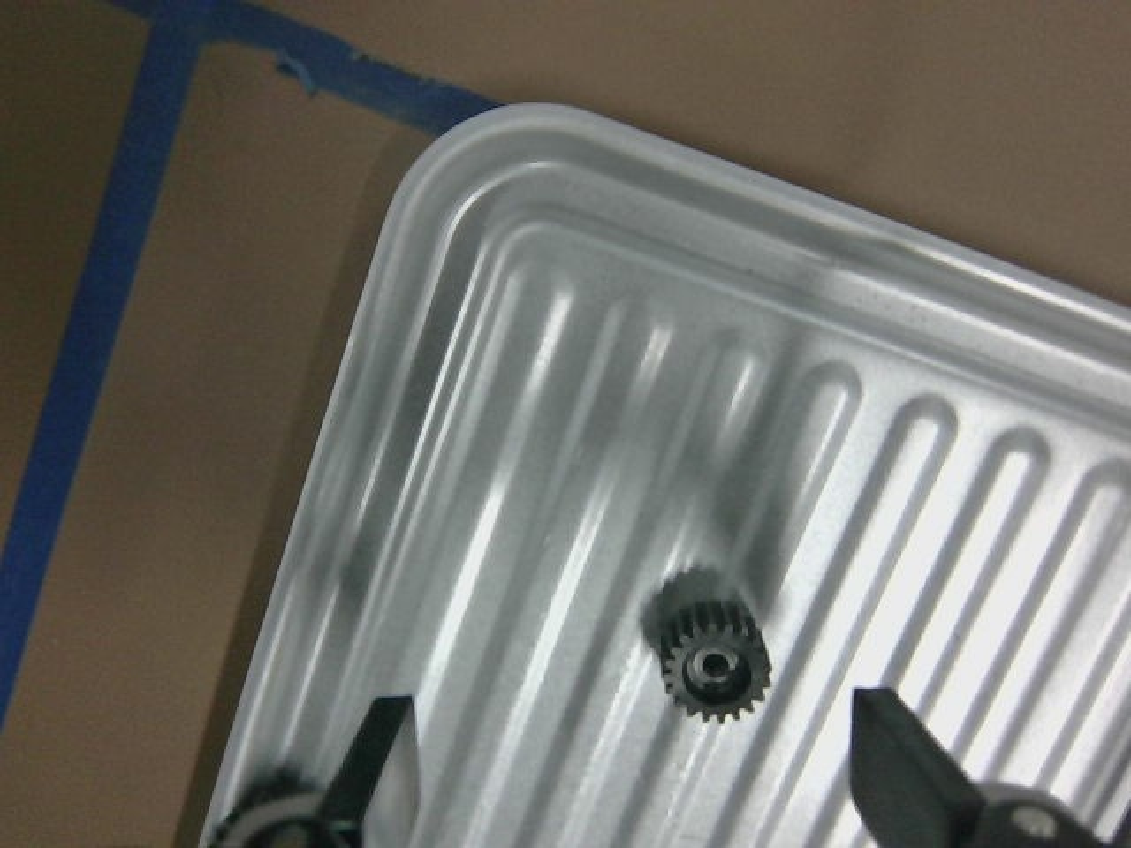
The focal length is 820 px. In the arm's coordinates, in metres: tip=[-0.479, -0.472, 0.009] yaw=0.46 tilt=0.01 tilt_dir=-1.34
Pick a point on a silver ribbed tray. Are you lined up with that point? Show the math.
Silver ribbed tray: at (638, 361)
Spot straight below the gripper: (625, 689)
Offset right in the picture ≈ 0.003 m
Offset up in the picture ≈ 0.070 m
Picture right, in the arm's axes = (cos(yaw), sin(yaw)) = (cos(0.46), sin(0.46)) = (0.896, 0.444)
Picture up, in the arm's axes = (-sin(yaw), cos(yaw)) = (-0.444, 0.896)
Move = offset right × picture right + offset up × picture up = 0.003 × (0.896, 0.444) + 0.070 × (-0.444, 0.896) = (-0.028, 0.064) m
Goal = tip + move = (-0.479, -0.472) + (-0.028, 0.064) = (-0.507, -0.408) m
Length of the move = √((-0.028)² + 0.064²) = 0.070 m
Lined up (within 0.02 m)? 0.070 ≥ 0.02, so no
